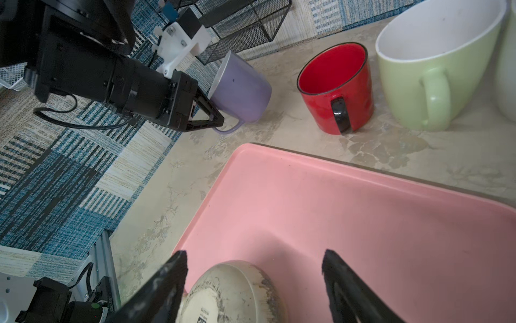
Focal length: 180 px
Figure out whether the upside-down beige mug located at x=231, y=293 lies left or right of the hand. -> left
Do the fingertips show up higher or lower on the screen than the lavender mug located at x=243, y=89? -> lower
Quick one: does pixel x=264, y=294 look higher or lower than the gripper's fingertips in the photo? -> lower
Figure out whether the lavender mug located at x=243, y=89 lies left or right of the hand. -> left
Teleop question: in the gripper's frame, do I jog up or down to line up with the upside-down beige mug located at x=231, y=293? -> down
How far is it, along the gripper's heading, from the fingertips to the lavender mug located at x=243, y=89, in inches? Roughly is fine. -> 9 in
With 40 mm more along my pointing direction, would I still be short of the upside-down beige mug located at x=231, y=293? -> nope
